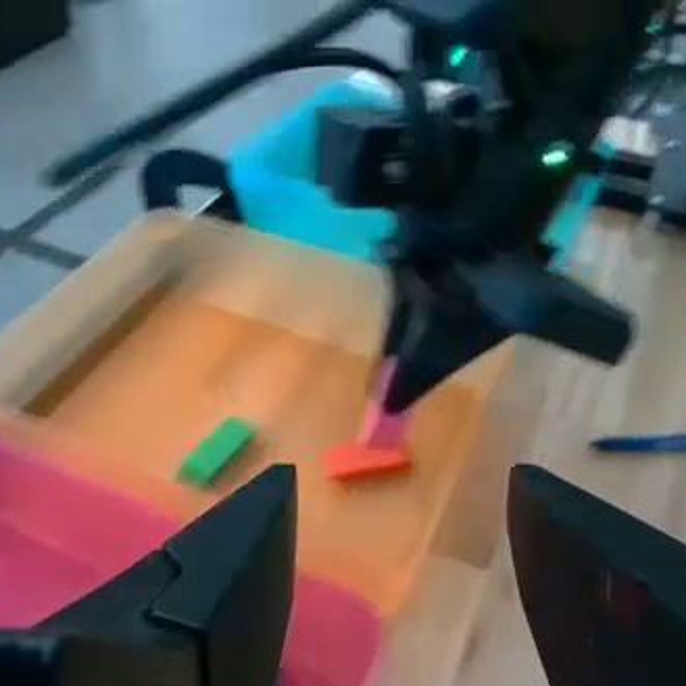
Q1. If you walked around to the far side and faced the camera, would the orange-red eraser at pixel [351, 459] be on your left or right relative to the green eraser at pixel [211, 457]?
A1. Left.

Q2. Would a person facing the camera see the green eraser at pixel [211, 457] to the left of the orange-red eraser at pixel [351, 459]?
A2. No.

